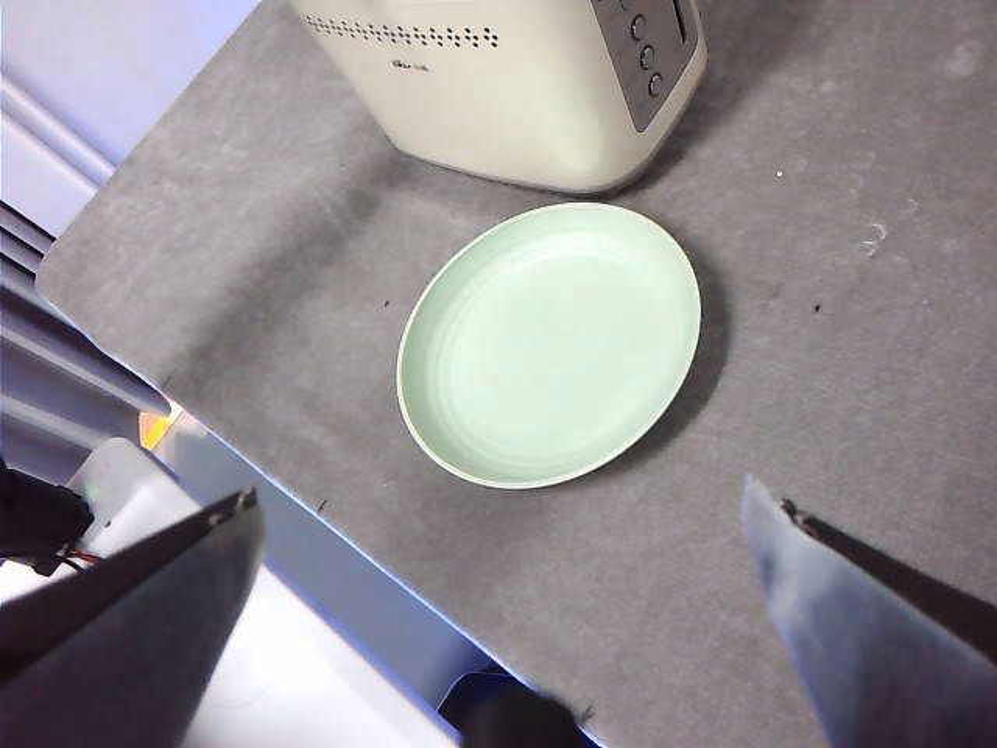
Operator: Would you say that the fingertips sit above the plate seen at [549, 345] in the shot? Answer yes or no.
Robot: no
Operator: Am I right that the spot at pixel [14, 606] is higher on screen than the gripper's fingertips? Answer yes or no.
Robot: no
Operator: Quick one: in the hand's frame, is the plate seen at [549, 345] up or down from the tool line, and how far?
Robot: down by 7.5 centimetres
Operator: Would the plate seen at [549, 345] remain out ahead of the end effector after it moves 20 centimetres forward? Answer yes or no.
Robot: yes
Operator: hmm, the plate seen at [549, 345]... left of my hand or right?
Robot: right
